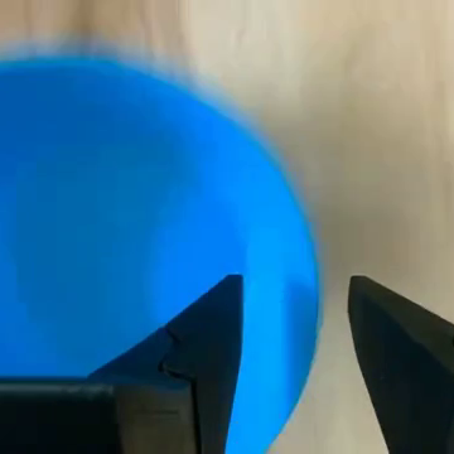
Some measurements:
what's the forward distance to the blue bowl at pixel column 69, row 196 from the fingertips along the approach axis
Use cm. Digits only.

3.6

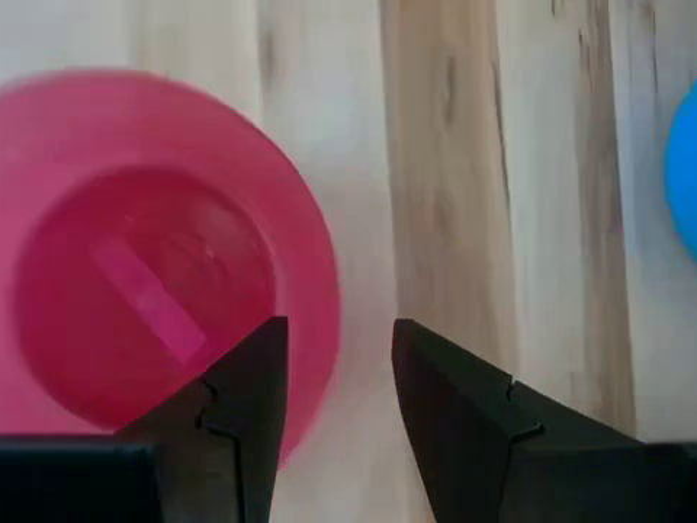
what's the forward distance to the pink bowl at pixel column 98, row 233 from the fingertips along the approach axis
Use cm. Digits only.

5.4

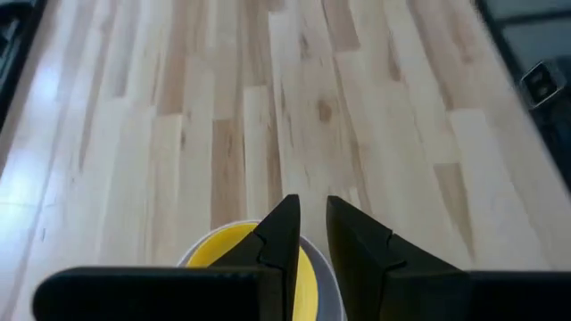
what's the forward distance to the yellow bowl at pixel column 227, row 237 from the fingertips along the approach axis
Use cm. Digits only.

12.6

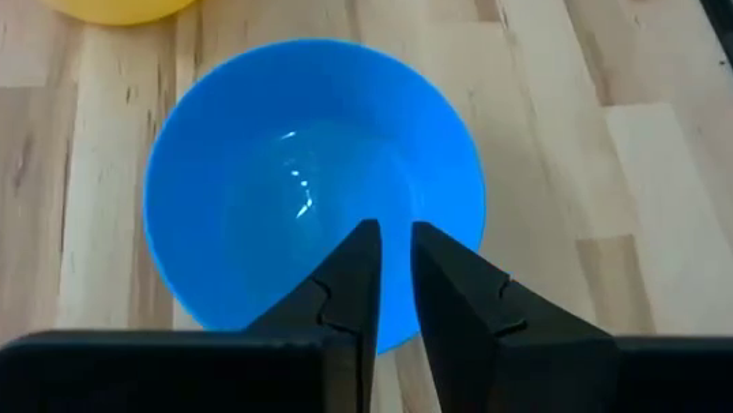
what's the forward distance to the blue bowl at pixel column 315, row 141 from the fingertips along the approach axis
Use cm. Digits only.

10.7

